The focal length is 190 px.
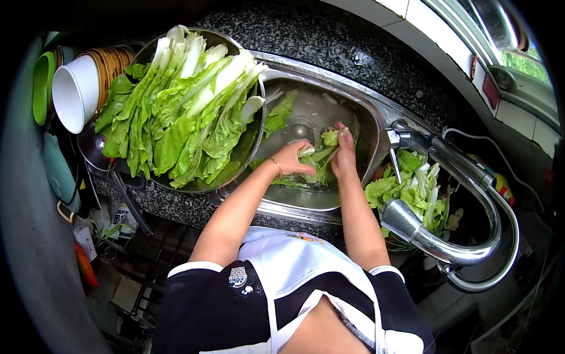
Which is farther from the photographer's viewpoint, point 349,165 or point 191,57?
point 349,165

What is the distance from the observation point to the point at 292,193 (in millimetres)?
551

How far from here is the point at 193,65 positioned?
0.707 ft

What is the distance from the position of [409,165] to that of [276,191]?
37.1cm

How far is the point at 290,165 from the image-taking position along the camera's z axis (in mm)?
440

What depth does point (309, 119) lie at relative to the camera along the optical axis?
47.7 centimetres

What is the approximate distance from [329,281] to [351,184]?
25.5 centimetres

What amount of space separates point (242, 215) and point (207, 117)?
20.3 cm

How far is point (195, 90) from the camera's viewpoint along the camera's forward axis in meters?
0.23

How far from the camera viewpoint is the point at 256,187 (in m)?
0.40

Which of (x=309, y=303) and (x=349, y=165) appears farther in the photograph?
(x=349, y=165)

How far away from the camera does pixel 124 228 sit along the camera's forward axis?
0.83 meters

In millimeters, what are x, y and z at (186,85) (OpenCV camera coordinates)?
(-134, -130, 215)

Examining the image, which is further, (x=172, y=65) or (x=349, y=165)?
(x=349, y=165)

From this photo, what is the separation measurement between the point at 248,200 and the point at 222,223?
0.08m

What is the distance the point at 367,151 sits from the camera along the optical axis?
18.45 inches

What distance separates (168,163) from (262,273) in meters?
0.21

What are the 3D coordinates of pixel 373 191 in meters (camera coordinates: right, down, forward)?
(0.229, 0.034, 0.427)

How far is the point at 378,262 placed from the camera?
302 mm

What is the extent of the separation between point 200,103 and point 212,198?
11.06 inches

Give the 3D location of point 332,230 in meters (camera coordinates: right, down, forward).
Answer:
(0.146, 0.156, 0.516)
